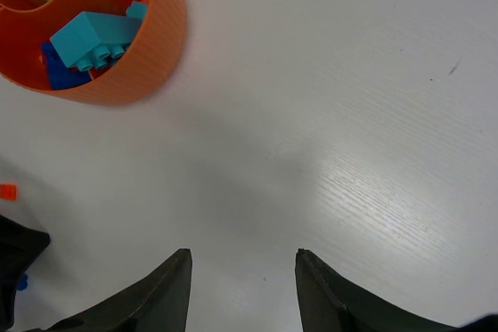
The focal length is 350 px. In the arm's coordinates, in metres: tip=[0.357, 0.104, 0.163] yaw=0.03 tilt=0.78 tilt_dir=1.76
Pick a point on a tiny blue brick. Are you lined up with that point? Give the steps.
Tiny blue brick: pixel (95, 36)
Going straight down, the gripper lands at: (275, 212)
Gap right in the image ≈ -0.098 m
Gap up in the image ≈ 0.117 m
Image right, in the arm's axes = (cos(yaw), sin(yaw)) = (cos(0.03), sin(0.03)) = (1.000, 0.030)
Image up, in the arm's axes = (-sin(yaw), cos(yaw)) = (-0.030, 1.000)
Move = gap right · image right + gap up · image up = -0.098 · (1.000, 0.030) + 0.117 · (-0.030, 1.000) = (-0.102, 0.114) m
Goal = tip + move = (0.357, 0.104) + (-0.102, 0.114) = (0.255, 0.218) m
Length of the move = √((-0.102)² + 0.114²) = 0.153 m
Lined up (within 0.02 m)? 0.153 ≥ 0.02, so no
